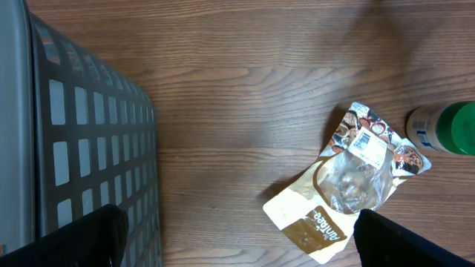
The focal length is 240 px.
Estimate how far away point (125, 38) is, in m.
0.376
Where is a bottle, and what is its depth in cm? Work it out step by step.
Location: (441, 122)
Endpoints: (440, 104), (440, 150)
Apparent size = 150 - 104 = 46 px
True size ≈ 6.1 cm
Distance = focal length * true size / apparent size = 240 * 6.1 / 46 = 31.8 cm
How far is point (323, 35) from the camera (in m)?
0.362
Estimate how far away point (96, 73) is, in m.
0.184
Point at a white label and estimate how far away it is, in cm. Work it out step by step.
Location: (368, 147)
Endpoints: (355, 138), (384, 157)
Apparent size = sqrt((384 - 355)^2 + (157 - 138)^2) = 35 px
True size ≈ 4.8 cm
Distance = focal length * true size / apparent size = 240 * 4.8 / 35 = 32.9 cm
